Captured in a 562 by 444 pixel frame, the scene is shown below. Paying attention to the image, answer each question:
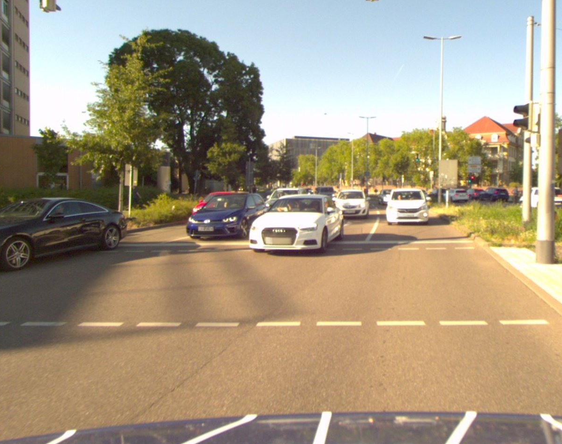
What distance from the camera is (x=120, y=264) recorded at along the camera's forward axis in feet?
34.5

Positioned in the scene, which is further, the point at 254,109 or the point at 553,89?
the point at 254,109

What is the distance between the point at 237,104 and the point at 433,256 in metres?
43.8

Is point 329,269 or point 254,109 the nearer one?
point 329,269

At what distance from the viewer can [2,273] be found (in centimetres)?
896

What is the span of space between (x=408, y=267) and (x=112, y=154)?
1289cm

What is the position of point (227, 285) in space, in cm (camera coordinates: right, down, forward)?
(-88, 111, 778)

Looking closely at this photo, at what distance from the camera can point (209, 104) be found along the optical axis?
176 feet

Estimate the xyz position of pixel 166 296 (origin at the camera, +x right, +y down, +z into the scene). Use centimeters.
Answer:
(-178, 117, 719)

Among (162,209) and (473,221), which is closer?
(473,221)

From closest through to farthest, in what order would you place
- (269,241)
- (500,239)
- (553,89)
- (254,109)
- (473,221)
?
(553,89), (269,241), (500,239), (473,221), (254,109)

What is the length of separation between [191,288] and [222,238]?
17.7 feet

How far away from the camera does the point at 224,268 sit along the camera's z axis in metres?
9.34

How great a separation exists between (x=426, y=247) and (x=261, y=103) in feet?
132

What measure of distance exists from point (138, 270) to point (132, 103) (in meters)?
10.1

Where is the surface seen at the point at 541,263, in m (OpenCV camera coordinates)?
(5.02, 0.79, 7.70)

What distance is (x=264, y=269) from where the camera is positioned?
29.8ft

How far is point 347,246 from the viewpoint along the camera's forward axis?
11996 millimetres

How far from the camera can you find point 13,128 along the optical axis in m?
59.6

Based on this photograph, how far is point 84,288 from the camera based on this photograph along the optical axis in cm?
798

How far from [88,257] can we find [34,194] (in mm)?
18611

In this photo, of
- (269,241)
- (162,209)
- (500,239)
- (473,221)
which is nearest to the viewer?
(269,241)

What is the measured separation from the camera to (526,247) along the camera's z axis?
34.2ft
